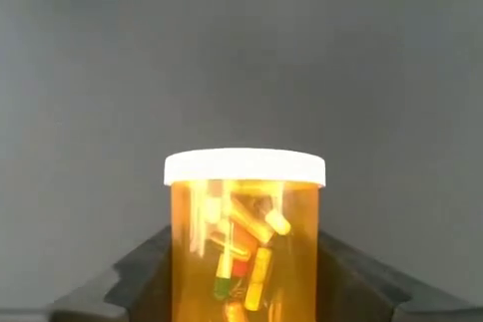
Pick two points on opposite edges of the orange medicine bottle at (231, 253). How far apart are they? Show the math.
True span ≈ 3.8 cm
Edges: (172, 253), (316, 253)
Span in pixels = 316 − 172 = 144 px
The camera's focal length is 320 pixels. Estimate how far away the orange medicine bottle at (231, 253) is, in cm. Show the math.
Depth = focal length × true span ÷ span in pixels = 320 × 3.8 ÷ 144 = 8.4 cm
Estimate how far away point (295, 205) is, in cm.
8.1
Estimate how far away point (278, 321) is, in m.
0.078
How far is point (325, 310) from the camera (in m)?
0.091
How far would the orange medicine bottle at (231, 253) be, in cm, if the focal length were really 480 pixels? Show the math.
Depth = focal length × true span ÷ span in pixels = 480 × 3.8 ÷ 144 = 12.7 cm
